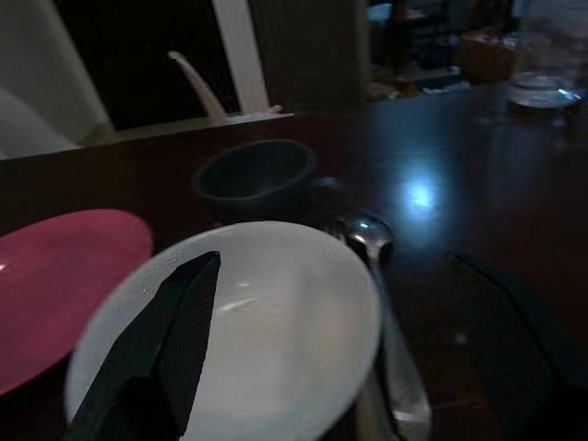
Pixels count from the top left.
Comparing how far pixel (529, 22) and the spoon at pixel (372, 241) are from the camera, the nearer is the spoon at pixel (372, 241).
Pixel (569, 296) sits 20.3 cm from the camera.
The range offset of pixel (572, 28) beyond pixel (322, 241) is 17.5 cm.
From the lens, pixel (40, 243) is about 33.8 cm away.
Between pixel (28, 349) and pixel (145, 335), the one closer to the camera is pixel (145, 335).
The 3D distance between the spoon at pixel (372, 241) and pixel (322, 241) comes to 6.9 cm.
